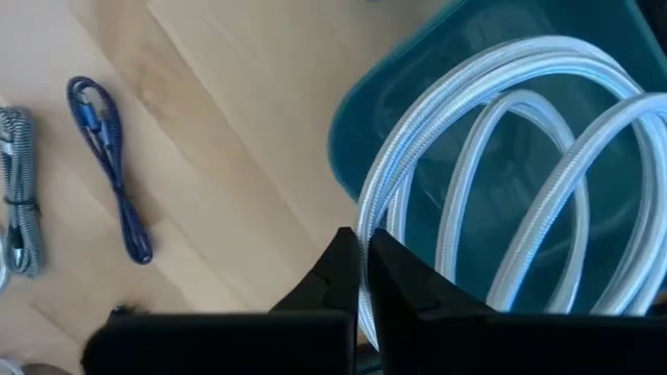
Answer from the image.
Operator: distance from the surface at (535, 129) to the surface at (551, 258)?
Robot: 9.0 cm
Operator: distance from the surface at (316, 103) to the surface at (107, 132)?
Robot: 14.9 cm
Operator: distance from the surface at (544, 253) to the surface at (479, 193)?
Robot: 6.1 cm
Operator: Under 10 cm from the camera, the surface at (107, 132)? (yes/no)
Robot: no
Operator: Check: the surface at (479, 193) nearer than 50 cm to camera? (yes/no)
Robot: yes
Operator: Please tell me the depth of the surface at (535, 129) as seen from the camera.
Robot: 20.6 cm
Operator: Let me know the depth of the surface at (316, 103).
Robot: 22.1 cm
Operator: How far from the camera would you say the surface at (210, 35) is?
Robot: 21.3 cm
